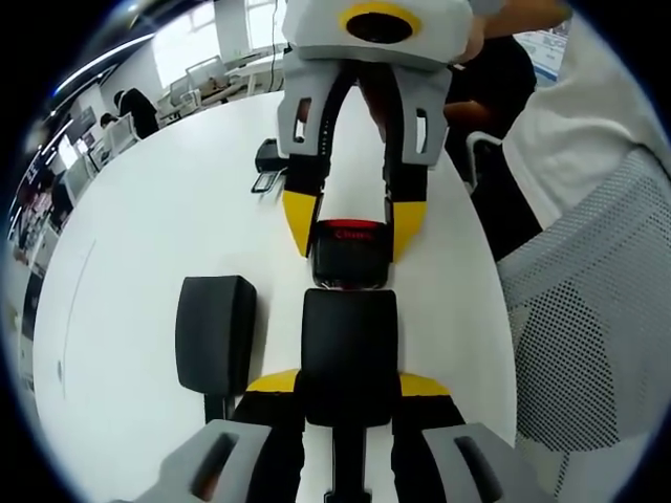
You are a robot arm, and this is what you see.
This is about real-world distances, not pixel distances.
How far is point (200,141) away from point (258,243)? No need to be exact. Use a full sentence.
The distance of point (200,141) from point (258,243) is about 28 cm.
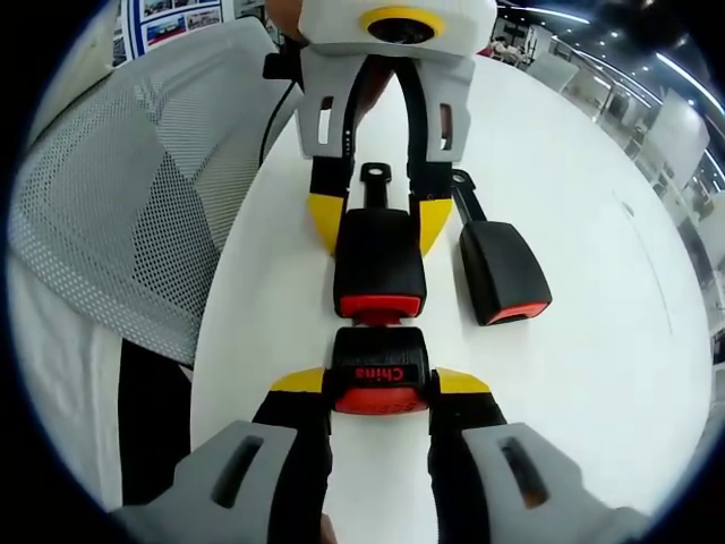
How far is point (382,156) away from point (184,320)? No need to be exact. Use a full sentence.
The distance of point (382,156) from point (184,320) is about 25 cm.
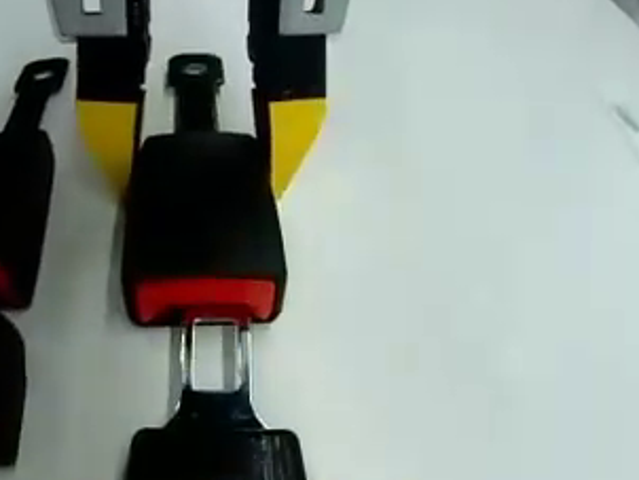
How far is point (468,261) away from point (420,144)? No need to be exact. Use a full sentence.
The distance of point (468,261) from point (420,144) is about 7 cm.
